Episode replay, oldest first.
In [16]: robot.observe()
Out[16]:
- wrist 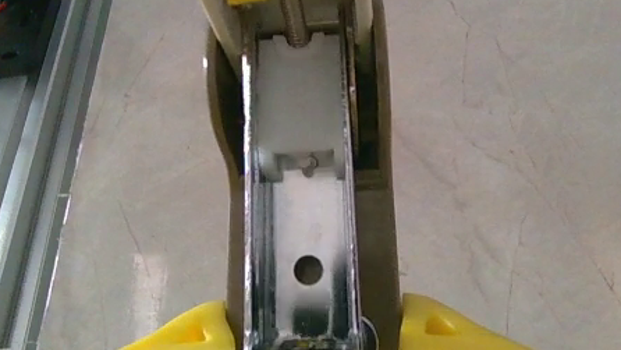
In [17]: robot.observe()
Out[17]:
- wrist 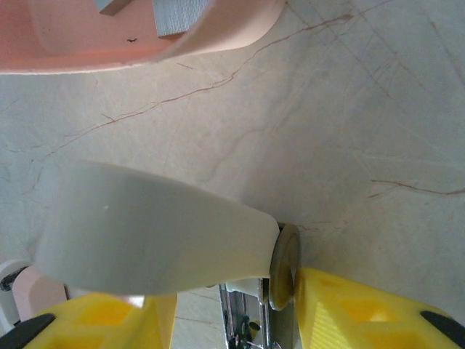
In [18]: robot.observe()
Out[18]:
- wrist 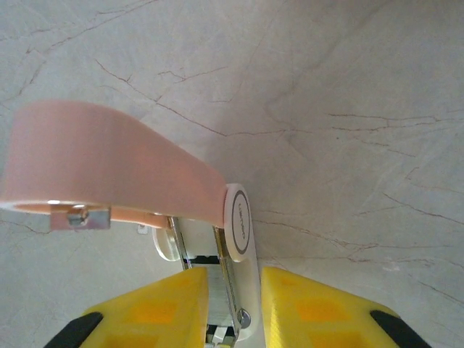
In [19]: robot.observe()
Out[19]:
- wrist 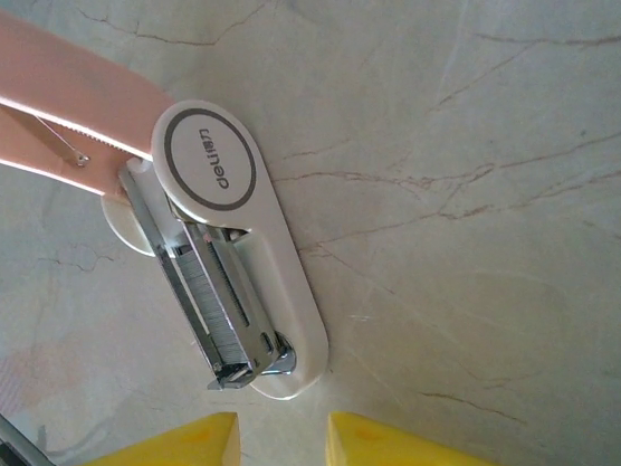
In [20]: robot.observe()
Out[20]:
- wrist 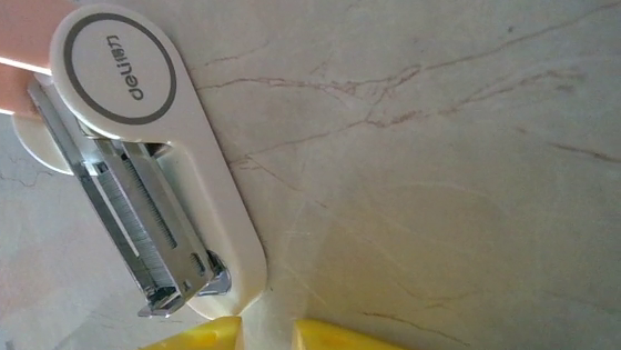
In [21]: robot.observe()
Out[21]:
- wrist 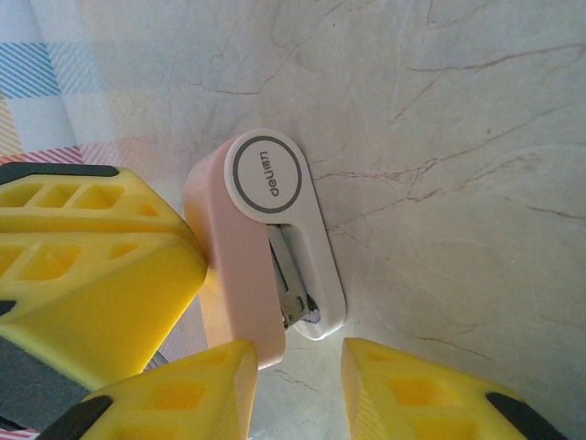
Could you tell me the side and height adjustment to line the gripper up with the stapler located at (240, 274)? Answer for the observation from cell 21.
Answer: Just 1.4cm left and 1.9cm up.
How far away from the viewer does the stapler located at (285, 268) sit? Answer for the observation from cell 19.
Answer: 9.3cm from the camera.
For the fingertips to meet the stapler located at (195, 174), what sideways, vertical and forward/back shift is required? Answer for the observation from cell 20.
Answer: I'd say 1.4cm left, 3.6cm up and 0.7cm forward.
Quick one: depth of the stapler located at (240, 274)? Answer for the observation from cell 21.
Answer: About 9.2cm from the camera.
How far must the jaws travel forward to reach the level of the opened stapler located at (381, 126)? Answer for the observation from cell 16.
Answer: Close to 1.1cm.
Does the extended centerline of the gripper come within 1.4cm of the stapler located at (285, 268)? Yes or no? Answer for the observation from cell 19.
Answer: no
